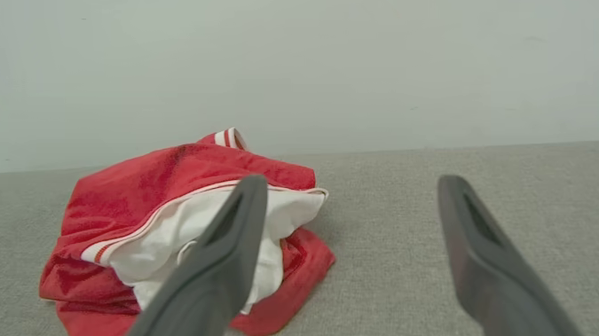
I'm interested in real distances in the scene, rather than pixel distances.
Kindly provide the distance between the point at (54, 199) and the point at (28, 47). Use a full sentence. -> Measured point to point, the point at (54, 199) and the point at (28, 47) are 396 millimeters apart.
The point at (445, 42) is it farther from camera than the point at (54, 199)? -> yes
Which is farther from the spot the photo was taken from, the point at (106, 218) or the point at (583, 312)? Use a full sentence. -> Out of the point at (106, 218) and the point at (583, 312), the one further from the camera is the point at (106, 218).
In this image, which is closer: the point at (28, 47) or the point at (57, 264)? Use a full sentence. -> Of the point at (28, 47) and the point at (57, 264), the shallower in depth is the point at (57, 264).
Range to the point at (334, 130)? Use a full sentence. -> The distance between the lens and the point at (334, 130) is 689 millimeters.
